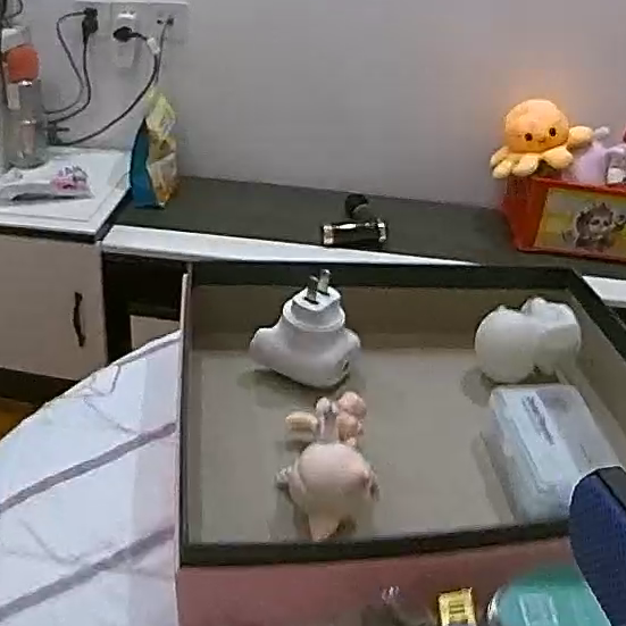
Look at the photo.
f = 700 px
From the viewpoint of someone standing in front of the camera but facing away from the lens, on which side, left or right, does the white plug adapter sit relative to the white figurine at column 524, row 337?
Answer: left
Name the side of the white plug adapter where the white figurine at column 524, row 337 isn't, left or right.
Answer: left
